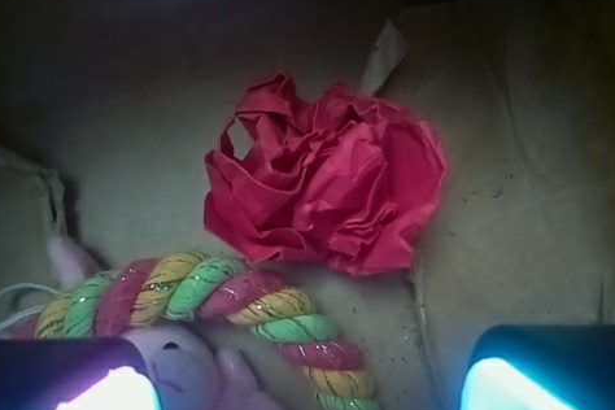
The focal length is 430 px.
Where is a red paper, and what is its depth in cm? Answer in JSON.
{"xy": [337, 180], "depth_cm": 9.7}
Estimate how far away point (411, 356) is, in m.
0.142
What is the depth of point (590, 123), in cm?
13.0
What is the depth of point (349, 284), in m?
0.141
